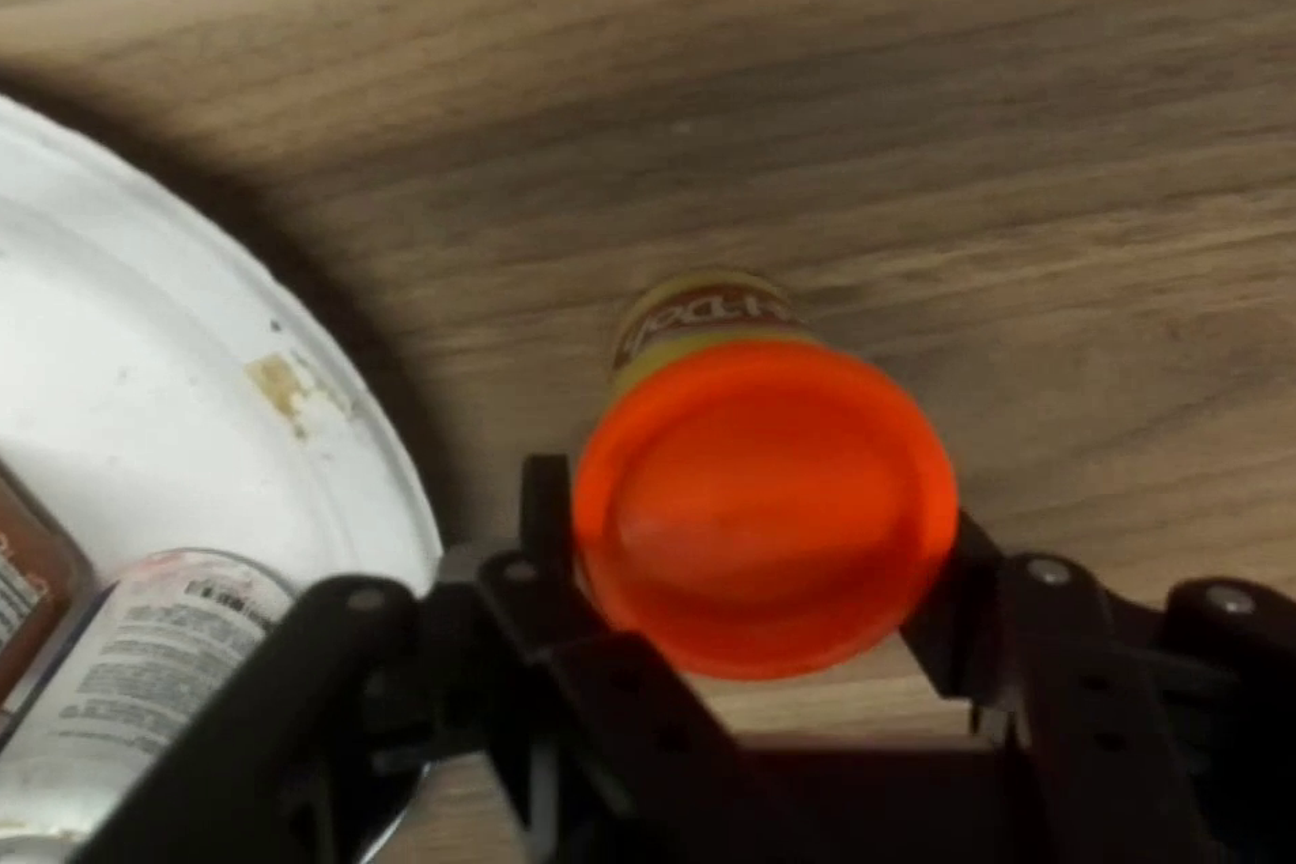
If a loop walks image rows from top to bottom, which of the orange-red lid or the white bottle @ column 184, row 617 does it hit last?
the white bottle
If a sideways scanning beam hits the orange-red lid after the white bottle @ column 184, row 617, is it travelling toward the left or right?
right
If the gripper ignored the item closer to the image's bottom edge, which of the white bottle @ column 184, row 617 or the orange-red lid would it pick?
the orange-red lid
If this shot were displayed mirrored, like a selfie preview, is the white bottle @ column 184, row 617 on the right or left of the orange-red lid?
right
